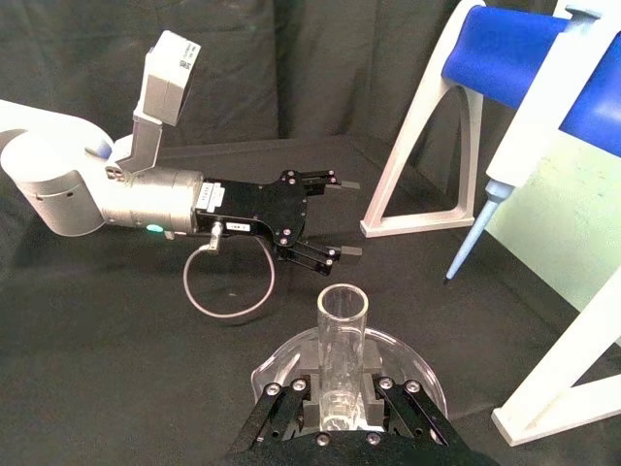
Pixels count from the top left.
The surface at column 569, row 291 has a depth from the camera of 75.6 centimetres.
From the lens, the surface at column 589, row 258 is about 70.3 centimetres away.
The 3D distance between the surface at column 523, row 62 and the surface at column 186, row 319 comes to 38.3 centimetres.
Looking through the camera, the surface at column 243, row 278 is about 43.2 centimetres away.
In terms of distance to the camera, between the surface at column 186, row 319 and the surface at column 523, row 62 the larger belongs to the surface at column 186, row 319.
